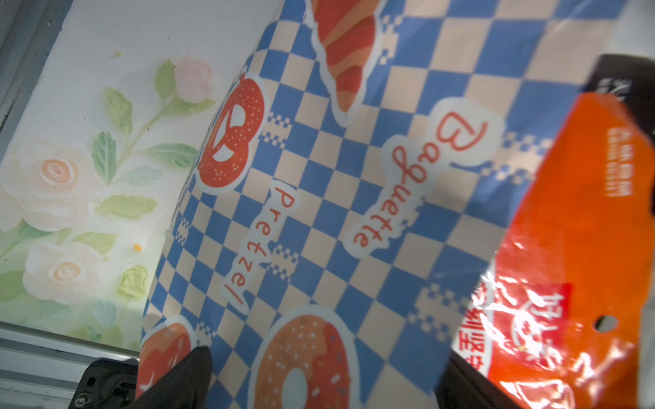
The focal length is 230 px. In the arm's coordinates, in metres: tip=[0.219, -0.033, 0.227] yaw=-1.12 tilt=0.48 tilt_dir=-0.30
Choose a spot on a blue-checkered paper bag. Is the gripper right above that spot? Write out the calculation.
Blue-checkered paper bag: at (354, 195)
Going straight down, the gripper lands at: (264, 237)
Error right in the image ~ 0.007 m
Error up in the image ~ 0.059 m
Image right, in the arm's axes = (cos(yaw), sin(yaw)) = (cos(-1.12), sin(-1.12)) = (0.436, -0.900)
Image up, in the arm's axes = (-sin(yaw), cos(yaw)) = (0.900, 0.436)
Move = error right * image right + error up * image up = 0.007 * (0.436, -0.900) + 0.059 * (0.900, 0.436) = (0.056, 0.019) m
Target = tip + move = (0.219, -0.033) + (0.056, 0.019) = (0.275, -0.014) m
Distance to move = sqrt(0.056**2 + 0.019**2) = 0.059 m
Lined up (within 0.02 m)? 0.059 >= 0.02, so no
